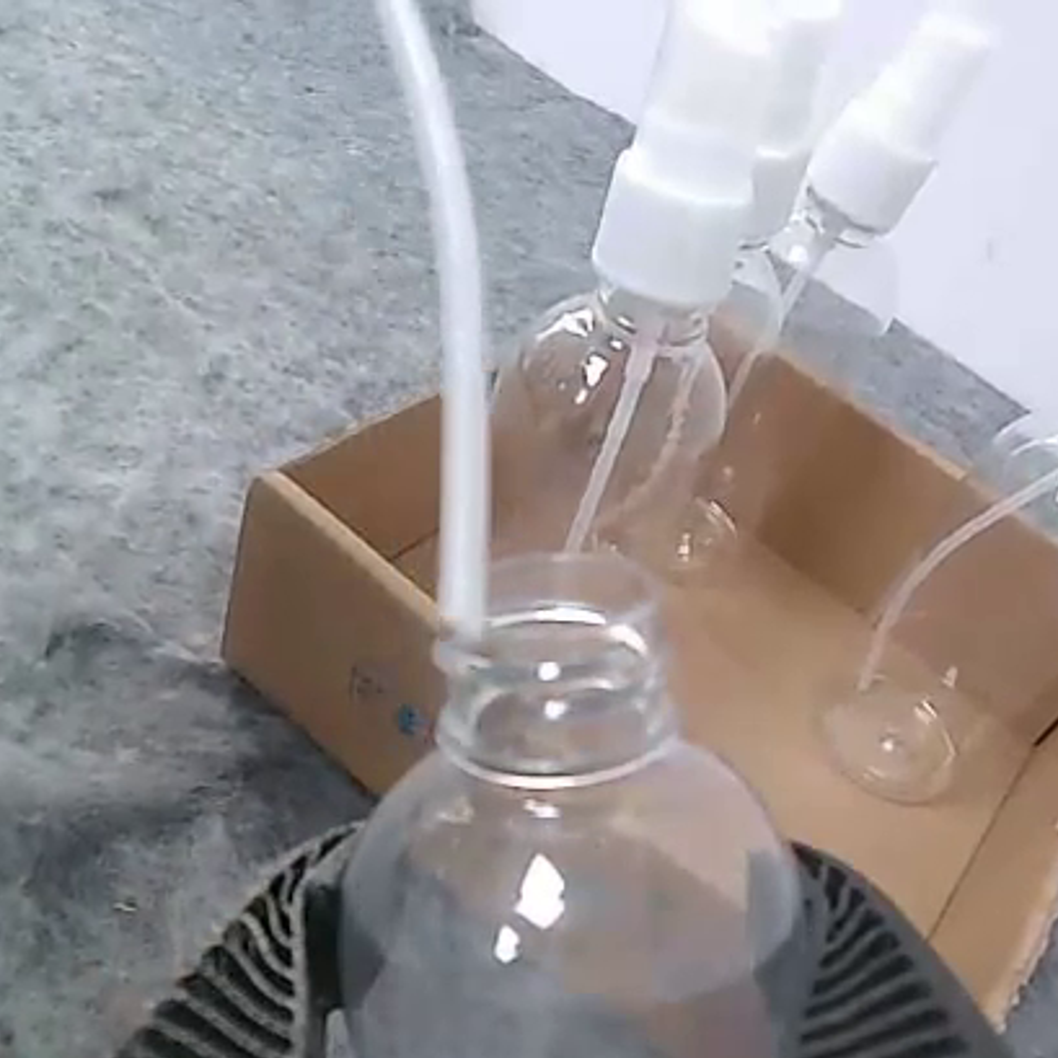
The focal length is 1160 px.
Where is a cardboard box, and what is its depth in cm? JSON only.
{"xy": [332, 627], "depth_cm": 21.5}
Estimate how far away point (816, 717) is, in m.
0.30
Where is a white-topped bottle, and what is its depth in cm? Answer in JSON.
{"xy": [606, 415], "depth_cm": 19.2}
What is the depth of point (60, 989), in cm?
19.5
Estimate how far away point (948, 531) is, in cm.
26.2
